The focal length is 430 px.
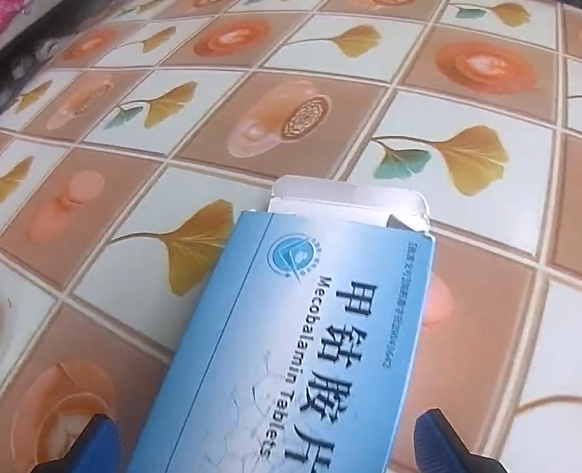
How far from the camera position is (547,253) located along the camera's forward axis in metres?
0.156

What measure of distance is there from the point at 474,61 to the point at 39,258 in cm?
29.4

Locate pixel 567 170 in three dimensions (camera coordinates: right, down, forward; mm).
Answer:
(137, -39, 180)

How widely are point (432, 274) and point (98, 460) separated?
5.24 inches

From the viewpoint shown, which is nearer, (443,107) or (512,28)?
(443,107)

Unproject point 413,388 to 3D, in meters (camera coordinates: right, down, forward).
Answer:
(0.043, 0.050, 0.135)

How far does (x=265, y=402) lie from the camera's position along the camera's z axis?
104 millimetres

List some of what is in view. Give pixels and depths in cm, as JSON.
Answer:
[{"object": "blue medicine box", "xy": [273, 407], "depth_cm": 10.3}]

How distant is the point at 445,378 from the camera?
0.441ft

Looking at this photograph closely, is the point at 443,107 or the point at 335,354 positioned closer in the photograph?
the point at 335,354

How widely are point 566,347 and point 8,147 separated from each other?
41.5 centimetres

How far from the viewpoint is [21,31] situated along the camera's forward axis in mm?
1517

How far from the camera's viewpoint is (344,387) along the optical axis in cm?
10.3

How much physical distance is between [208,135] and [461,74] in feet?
0.523

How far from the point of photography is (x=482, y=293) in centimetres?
15.1

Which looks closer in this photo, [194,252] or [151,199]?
[194,252]

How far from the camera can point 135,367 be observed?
16.1 centimetres

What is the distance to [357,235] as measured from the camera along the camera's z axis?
0.134m
